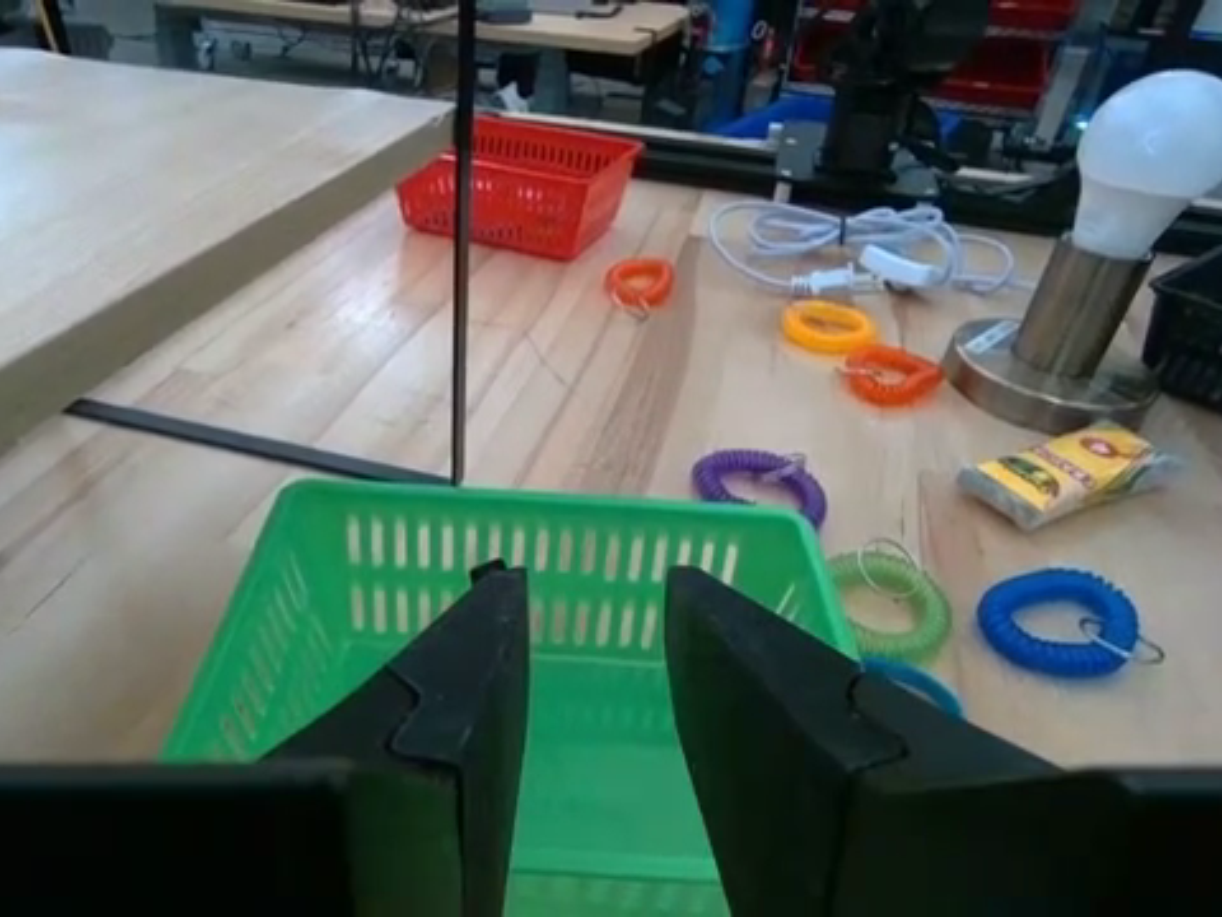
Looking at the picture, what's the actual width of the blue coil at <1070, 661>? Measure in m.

Roughly 0.055 meters

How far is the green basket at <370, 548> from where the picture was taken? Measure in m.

Roughly 0.250 meters

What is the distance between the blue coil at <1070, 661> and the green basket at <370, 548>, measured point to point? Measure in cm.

Roughly 23.1 centimeters

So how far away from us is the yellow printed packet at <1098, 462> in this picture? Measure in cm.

Roughly 34.4 centimeters

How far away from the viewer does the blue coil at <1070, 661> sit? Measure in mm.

Roughly 269 millimeters

